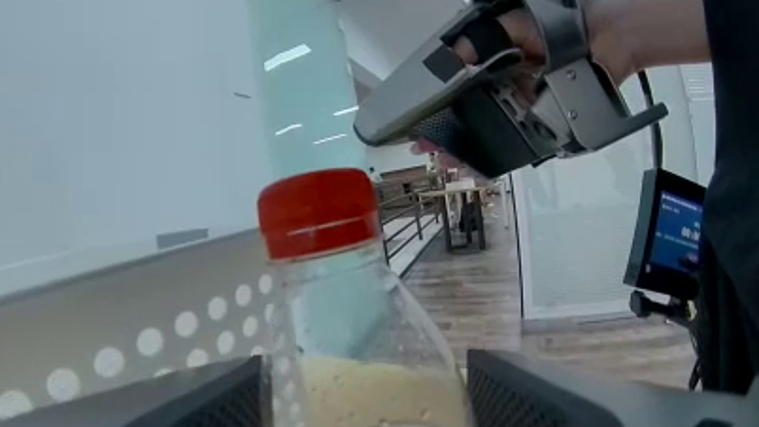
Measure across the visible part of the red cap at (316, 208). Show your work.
True size ≈ 2.2 cm
Edges: (309, 172), (326, 251)
Size in the image = √((326 − 309)² + (251 − 172)²) = 81 px
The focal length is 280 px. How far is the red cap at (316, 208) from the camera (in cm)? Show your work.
Distance from the camera = focal length × true size / size in the image = 280 × 2.2 / 81 = 7.6 cm
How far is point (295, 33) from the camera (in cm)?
137.0
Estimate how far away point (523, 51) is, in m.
0.14
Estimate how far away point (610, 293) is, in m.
1.36
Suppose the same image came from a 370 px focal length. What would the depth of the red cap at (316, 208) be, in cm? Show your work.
Distance from the camera = focal length × true size / size in the image = 370 × 2.2 / 81 = 10.0 cm
